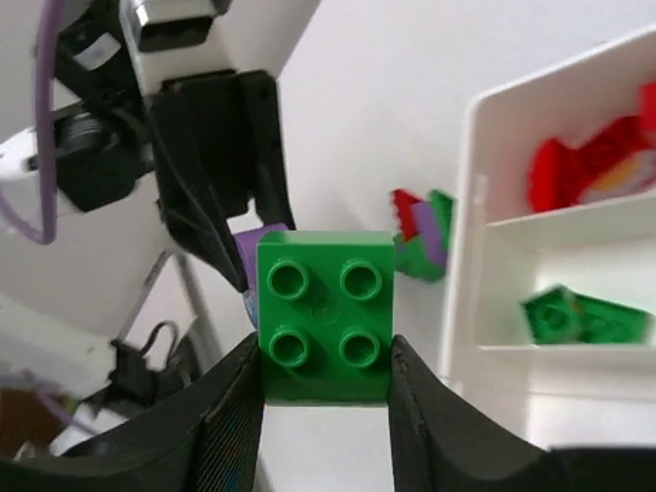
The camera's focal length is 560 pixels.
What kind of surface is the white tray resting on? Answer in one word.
Table
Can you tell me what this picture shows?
A gripper's black fingers hold a green toy brick above a white surface, with another robot arm on the left and a divided white tray of red and green pieces on the right.
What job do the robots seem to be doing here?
They seem to be picking up toy bricks and sorting them into a divided tray.
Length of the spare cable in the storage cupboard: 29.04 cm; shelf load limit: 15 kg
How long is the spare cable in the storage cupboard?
The spare cable is 29.04 cm long.
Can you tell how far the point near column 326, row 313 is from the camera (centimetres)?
around 12.7 centimetres
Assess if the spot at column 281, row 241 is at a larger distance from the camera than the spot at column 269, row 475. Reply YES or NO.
NO
